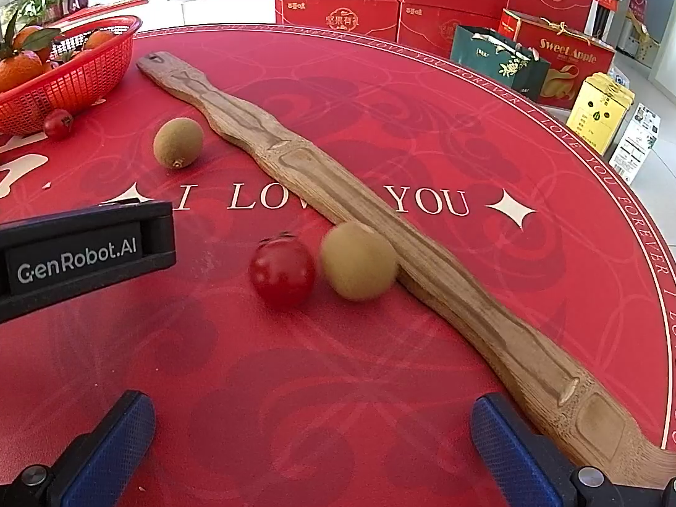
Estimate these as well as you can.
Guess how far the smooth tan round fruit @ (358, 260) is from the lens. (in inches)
Around 4.9 inches

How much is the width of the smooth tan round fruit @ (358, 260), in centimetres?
Around 2.4 centimetres

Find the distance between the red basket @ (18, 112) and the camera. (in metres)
Around 0.194 metres

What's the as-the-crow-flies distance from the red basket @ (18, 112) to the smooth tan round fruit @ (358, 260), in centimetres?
Around 26.6 centimetres

